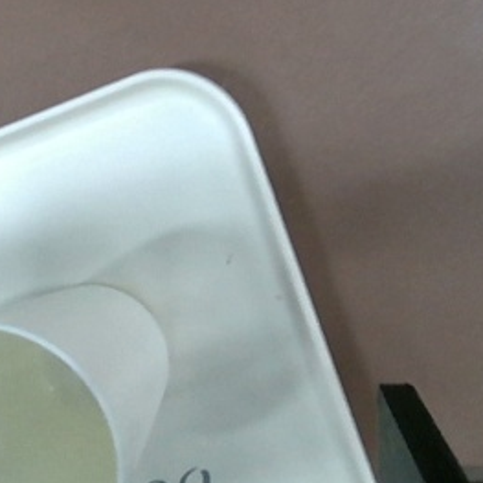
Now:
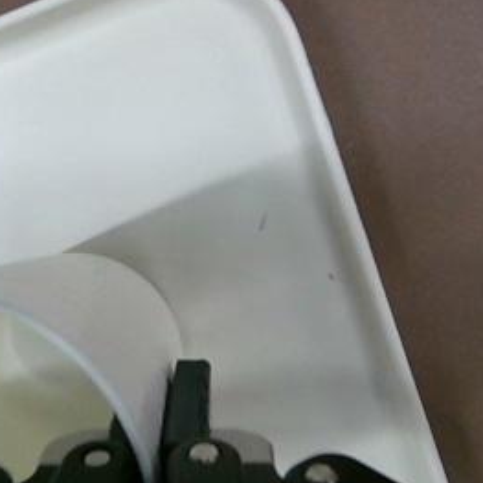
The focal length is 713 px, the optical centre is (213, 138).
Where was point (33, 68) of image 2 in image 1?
[58, 149]
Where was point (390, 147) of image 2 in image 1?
[315, 205]
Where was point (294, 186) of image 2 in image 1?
[247, 233]
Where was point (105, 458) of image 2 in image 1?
on the gripper
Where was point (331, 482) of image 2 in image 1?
on the gripper
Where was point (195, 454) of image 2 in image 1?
on the gripper
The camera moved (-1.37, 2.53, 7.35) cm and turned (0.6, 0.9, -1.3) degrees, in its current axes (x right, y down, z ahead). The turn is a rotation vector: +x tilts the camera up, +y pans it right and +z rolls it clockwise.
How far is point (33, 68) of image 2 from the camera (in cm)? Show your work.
In image 1: (58, 149)
Lens distortion: small
With the camera's turn undone = (58, 149) rotated by (-0.6, -0.9, 1.3) degrees = (46, 153)
Parallax in y = 153 - 68 = 85 px
Pixels from centre = 153 - 138 = 15 px
Depth = (focal length * move down - pixels from centre * move ahead) / parallax = (713 * 2.53 - 15 * 7.35) / 85 = (1803.89 - 110.25) / 85 = 1693.64 / 85 = 19.9 cm
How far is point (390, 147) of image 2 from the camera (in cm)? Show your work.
In image 1: (315, 205)
Lens distortion: small
With the camera's turn undone = (315, 205) rotated by (-0.6, -0.9, 1.3) degrees = (302, 215)
Parallax in x = 302 - 390 = -88 px
Pixels from centre = 302 - 213 = 89 px
Depth = (focal length * move right - pixels from centre * move ahead) / parallax = (713 * (-1.37) - 89 * 7.35) / (-88) = (-976.81 - 654.15) / (-88) = -1630.96 / (-88) = 18.5 cm
